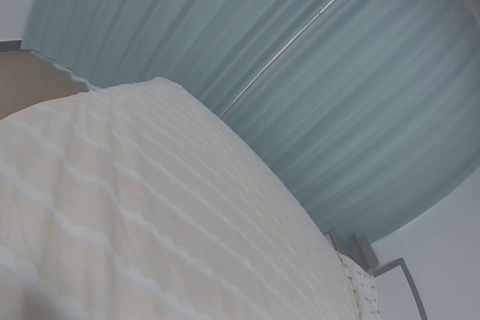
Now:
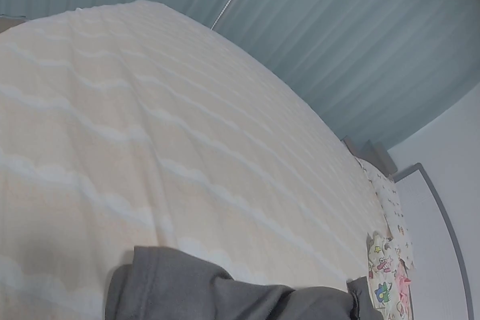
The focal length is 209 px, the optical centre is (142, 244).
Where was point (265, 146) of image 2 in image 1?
[239, 292]
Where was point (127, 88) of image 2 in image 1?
[105, 239]
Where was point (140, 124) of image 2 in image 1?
[106, 298]
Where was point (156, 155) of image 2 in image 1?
out of view
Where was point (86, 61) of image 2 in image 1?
[71, 192]
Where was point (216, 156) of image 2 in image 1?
out of view
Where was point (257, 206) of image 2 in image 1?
out of view
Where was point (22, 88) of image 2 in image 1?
out of view
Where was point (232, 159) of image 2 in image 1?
out of view
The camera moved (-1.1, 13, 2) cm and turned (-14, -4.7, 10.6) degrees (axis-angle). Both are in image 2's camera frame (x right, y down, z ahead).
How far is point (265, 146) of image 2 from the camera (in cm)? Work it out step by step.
In image 1: (239, 292)
Lens distortion: too large to triangulate
Estimated depth ≈ 29.6 cm
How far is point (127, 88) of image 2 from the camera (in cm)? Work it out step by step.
In image 1: (105, 239)
Lens distortion: too large to triangulate
Estimated depth ≈ 21.5 cm
